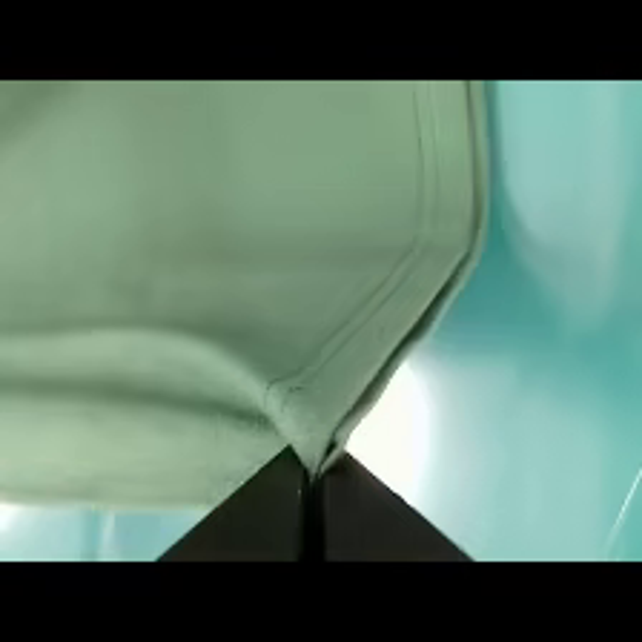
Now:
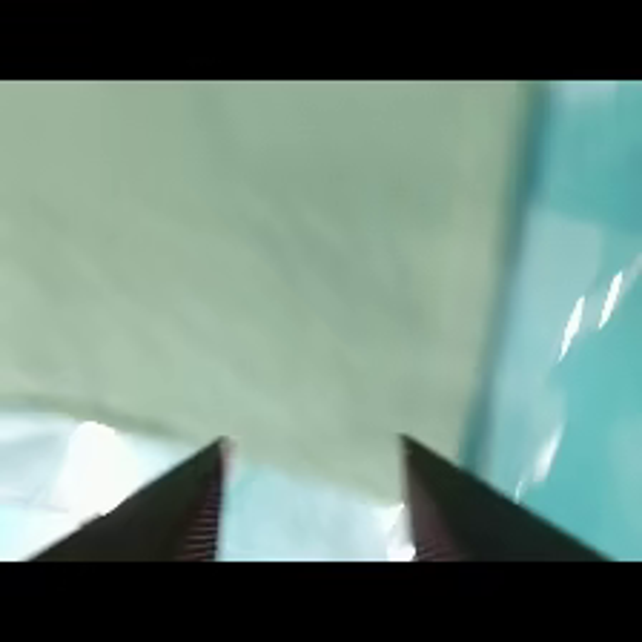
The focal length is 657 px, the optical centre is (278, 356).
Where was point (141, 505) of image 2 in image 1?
on the gripper
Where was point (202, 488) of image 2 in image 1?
on the gripper
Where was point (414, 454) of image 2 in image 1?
on the gripper
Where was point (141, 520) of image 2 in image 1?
on the gripper
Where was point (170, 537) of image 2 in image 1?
on the gripper
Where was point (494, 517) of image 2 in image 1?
on the gripper
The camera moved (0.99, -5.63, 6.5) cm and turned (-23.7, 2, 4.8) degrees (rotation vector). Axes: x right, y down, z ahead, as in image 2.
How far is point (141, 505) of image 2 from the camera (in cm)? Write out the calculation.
Match in image 1: it moves with the camera, so can't triangulate
Estimated depth: about 12.4 cm
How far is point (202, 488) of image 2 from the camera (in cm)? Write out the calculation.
Match in image 1: it moves with the camera, so can't triangulate
Estimated depth: about 13.8 cm
